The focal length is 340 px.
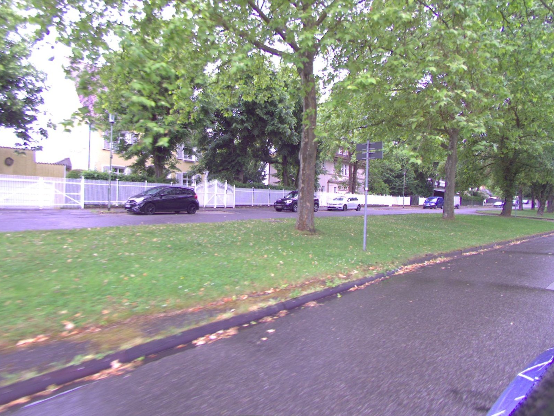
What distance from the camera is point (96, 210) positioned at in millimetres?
17123

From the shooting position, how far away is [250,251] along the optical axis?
8.04 metres

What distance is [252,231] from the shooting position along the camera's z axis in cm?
1047

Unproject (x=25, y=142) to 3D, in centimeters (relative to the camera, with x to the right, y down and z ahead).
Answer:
(-1379, -344, 1789)

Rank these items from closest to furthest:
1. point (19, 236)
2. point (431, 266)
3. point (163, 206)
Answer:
point (19, 236) → point (431, 266) → point (163, 206)

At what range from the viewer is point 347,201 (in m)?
32.0

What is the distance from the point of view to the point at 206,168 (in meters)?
31.2

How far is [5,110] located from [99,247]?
14.7 metres

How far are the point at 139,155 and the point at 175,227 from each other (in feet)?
61.2

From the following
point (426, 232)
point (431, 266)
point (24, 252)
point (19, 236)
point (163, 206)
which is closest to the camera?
point (24, 252)

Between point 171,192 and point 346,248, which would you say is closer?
point 346,248

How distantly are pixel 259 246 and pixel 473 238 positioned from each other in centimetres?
1015

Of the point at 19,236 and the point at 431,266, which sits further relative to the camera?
the point at 431,266

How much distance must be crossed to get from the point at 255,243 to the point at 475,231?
12.7 metres

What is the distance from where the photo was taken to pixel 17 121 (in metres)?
17.0

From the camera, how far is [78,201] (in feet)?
62.8

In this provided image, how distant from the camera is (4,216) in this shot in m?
12.6

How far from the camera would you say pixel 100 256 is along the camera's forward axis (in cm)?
623

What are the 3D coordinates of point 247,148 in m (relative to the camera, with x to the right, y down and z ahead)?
(-3.17, -6.12, 36.43)

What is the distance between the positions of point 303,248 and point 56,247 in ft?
18.3

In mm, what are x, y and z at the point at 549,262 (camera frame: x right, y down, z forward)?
(7352, 1421, 9876)

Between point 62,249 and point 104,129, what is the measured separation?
2.54 meters

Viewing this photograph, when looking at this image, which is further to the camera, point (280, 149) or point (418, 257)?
point (280, 149)
